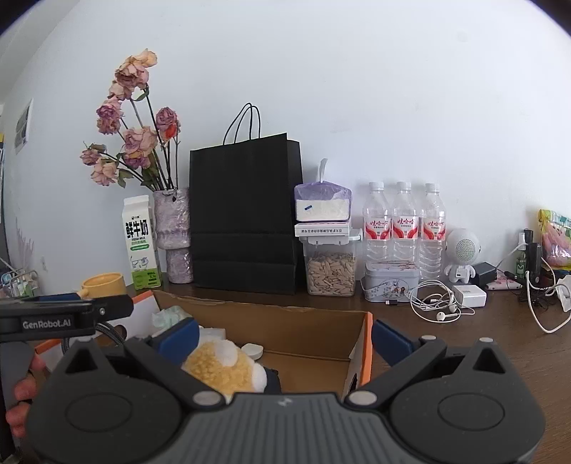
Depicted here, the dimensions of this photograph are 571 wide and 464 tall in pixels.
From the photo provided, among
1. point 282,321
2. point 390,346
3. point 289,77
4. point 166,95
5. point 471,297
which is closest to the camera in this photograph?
point 390,346

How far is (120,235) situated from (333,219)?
76.9cm

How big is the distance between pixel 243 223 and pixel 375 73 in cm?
47.4

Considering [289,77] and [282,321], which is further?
[289,77]

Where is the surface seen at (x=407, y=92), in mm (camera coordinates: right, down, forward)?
(279, -383, 479)

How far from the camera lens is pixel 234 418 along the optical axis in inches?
1.92

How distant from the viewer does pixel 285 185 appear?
0.50 metres

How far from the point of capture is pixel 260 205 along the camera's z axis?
0.53 m

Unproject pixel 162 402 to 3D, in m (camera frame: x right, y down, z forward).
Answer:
(-0.029, 0.034, 0.050)

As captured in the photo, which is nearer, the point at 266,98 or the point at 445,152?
the point at 445,152

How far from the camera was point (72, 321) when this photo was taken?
128mm

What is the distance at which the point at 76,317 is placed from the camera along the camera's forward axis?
0.13 metres

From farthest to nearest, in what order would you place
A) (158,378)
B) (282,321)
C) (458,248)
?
(458,248)
(282,321)
(158,378)

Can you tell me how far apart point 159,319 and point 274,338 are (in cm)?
16.0

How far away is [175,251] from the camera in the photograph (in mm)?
626

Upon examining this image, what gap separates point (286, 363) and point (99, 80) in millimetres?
1253

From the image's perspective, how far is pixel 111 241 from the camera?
84.5 centimetres

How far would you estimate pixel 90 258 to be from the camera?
0.92 meters

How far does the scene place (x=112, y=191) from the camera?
0.79m

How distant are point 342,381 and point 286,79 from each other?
2.119ft

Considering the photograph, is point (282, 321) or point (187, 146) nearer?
point (282, 321)

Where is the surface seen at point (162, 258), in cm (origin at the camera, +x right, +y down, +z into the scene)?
(-34.7, 0.3, 69.0)
